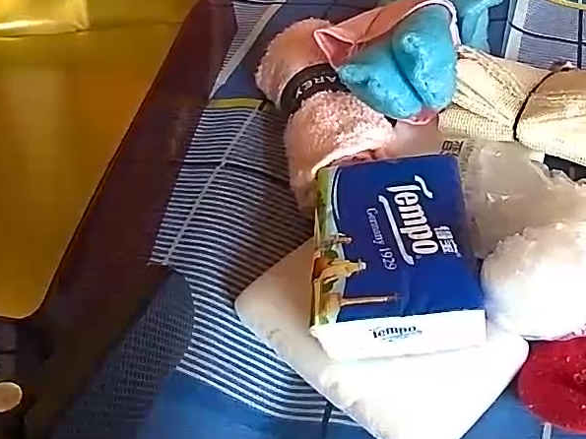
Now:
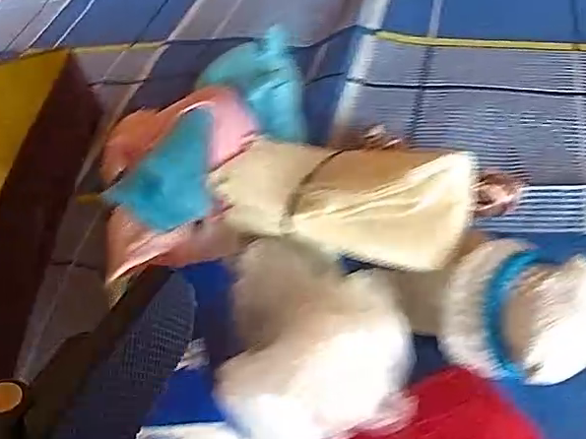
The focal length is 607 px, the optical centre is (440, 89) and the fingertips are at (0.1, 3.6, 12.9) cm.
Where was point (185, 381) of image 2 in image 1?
[436, 265]
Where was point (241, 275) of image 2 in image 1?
[480, 167]
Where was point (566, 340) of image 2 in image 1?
out of view
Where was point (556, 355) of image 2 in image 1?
out of view
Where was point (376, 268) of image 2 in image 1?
out of view
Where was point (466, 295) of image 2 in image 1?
out of view
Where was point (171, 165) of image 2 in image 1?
[427, 43]
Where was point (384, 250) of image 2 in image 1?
out of view
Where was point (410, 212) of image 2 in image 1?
out of view
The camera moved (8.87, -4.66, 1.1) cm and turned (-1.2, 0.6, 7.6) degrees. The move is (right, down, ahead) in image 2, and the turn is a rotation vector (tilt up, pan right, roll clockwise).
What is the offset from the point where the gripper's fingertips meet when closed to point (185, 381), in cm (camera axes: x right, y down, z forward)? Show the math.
Same point in image 1: (436, 265)
Lens distortion: too large to triangulate
Depth by eye ≈ 17.4 cm
Right of the camera ≈ -8.6 cm
Down from the camera ≈ 9.8 cm
Offset = (right, down, depth) − fingertips = (-8.6, 9.8, 17.4) − (0.1, 3.6, 12.9) = (-8.7, 6.2, 4.5) cm
Between the fingers? no
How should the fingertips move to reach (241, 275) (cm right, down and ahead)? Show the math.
Same point in image 1: (480, 167)
Lens distortion: significant, but it mostly cancels in the depth
Without the rotation = (480, 167) rotated by (1.2, -0.6, -7.6) degrees = (483, 149)
Disparity in x = 483 − 241 = 242 px
Pixels from centre = 483 − 440 = 43 px
Depth = (focal length × move right − pixels from centre × move ahead) / disparity = (607 × 8.87 − 43 × 1.1) / 242 = (5384.09 − 47.3) / 242 = 5336.79 / 242 = 22.1 cm
Right of the camera ≈ -7.8 cm
Down from the camera ≈ 7.3 cm
Offset = (right, down, depth) − fingertips = (-7.8, 7.3, 22.1) − (0.1, 3.6, 12.9) = (-7.9, 3.7, 9.2) cm
Between the fingers? no
